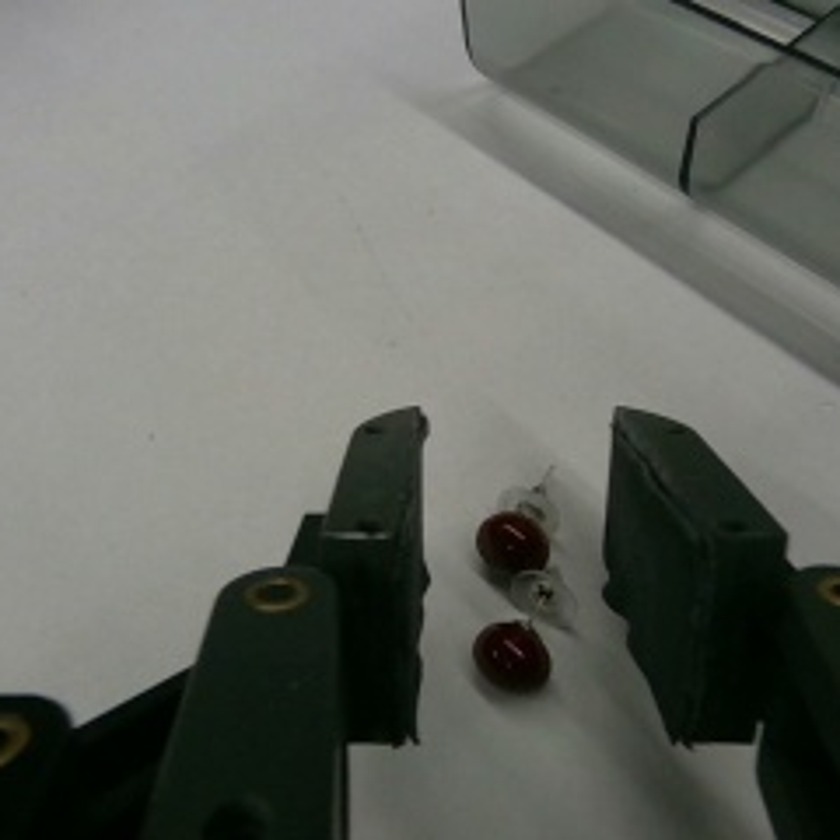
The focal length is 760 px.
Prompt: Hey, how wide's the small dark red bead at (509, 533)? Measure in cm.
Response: 1.1 cm

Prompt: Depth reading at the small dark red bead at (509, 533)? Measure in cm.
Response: 11.5 cm

